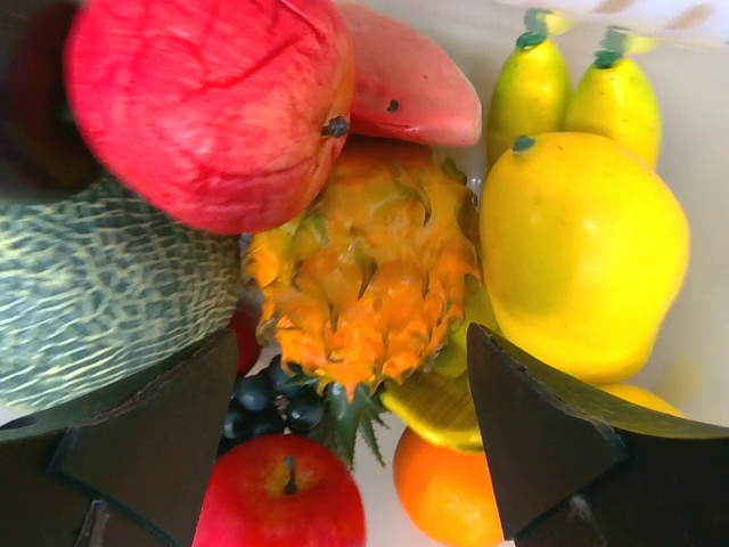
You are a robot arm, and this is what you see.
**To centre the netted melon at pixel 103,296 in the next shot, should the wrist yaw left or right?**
left

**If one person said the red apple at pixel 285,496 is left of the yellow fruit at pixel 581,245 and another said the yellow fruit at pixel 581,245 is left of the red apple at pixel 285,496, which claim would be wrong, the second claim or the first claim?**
the second claim

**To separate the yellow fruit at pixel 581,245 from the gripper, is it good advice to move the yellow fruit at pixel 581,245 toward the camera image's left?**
no

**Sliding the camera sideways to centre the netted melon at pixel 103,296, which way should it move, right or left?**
left

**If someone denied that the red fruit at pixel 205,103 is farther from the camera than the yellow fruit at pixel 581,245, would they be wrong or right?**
right

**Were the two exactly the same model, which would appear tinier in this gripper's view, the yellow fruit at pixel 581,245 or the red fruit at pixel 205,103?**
the yellow fruit

